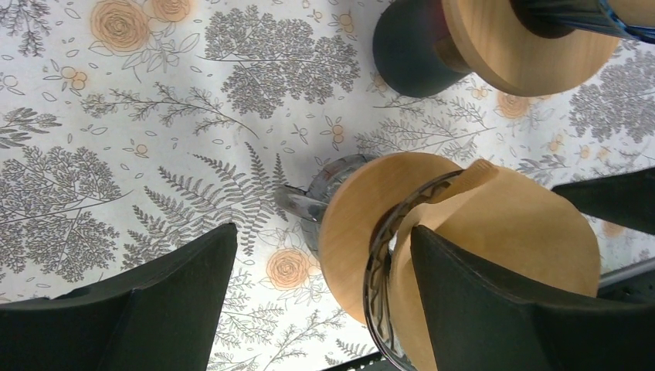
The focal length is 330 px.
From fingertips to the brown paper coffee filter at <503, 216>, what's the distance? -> The brown paper coffee filter at <503, 216> sits 8.9 cm from the gripper's fingertips.
